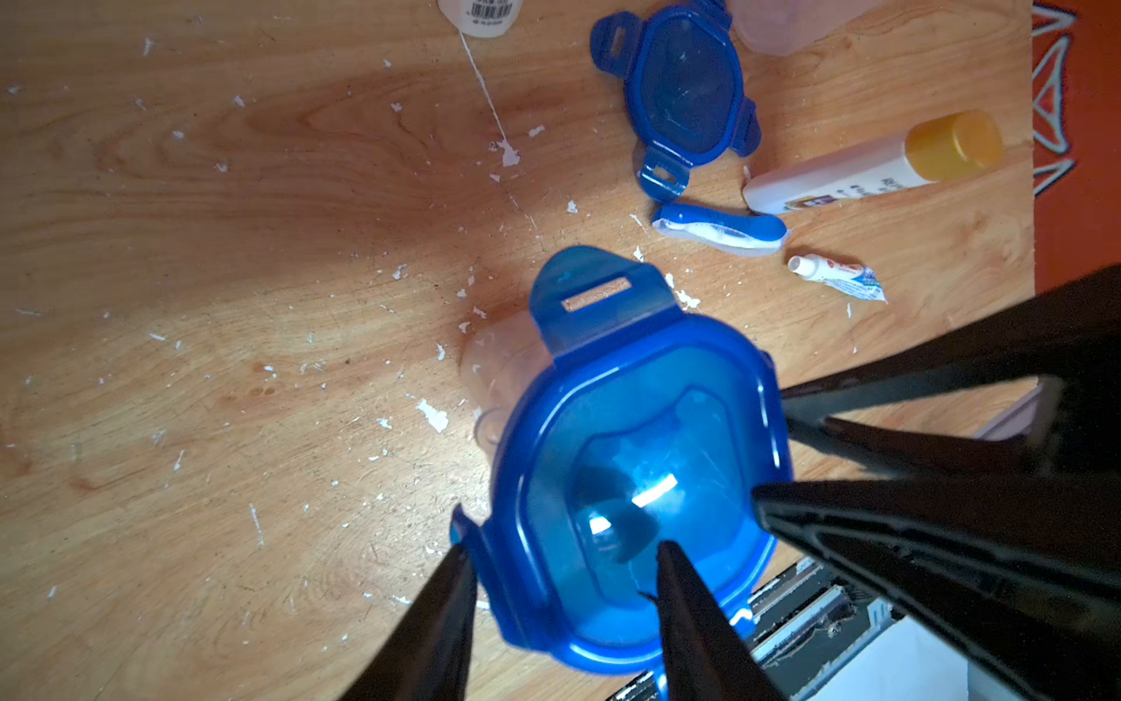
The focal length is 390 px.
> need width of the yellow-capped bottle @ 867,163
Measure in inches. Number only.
1.1
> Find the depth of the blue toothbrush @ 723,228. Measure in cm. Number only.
25.5
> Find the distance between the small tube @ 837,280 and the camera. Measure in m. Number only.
0.294
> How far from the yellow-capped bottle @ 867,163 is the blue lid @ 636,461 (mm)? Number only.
202
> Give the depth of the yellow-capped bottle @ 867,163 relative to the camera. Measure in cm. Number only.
19.8
